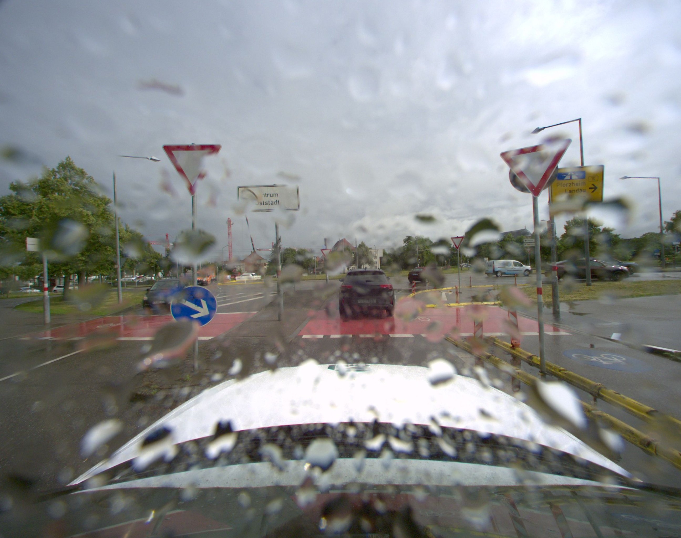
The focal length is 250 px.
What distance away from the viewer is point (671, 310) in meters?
7.15

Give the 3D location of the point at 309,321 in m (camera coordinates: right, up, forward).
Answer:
(-1.07, -1.57, 7.48)

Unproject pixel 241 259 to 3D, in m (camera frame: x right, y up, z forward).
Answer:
(-1.58, 0.11, 3.87)

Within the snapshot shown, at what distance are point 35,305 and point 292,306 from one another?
24.2 metres

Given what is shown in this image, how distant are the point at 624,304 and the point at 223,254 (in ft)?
40.3

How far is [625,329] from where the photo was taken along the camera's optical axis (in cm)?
569

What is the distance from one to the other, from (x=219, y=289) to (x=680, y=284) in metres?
21.5

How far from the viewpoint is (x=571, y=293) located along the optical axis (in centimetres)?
1198

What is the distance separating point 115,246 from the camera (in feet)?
63.5

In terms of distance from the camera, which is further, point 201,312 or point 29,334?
point 29,334

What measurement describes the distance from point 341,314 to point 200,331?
14.7 feet

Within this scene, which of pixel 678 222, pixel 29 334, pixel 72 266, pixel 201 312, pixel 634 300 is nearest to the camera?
pixel 201 312

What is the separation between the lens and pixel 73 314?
13065 millimetres

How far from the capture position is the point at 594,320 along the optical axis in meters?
6.69

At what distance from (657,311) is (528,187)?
728 cm

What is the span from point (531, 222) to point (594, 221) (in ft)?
176

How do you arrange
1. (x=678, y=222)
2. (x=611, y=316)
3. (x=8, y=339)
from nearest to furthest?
(x=611, y=316) → (x=8, y=339) → (x=678, y=222)

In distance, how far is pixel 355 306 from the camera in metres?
7.66

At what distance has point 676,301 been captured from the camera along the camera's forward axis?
8810 mm

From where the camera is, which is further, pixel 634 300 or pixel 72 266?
pixel 72 266

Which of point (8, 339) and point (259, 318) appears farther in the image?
point (8, 339)

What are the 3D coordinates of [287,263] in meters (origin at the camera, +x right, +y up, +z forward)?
(-1.82, 0.12, 8.06)

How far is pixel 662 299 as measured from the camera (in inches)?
365
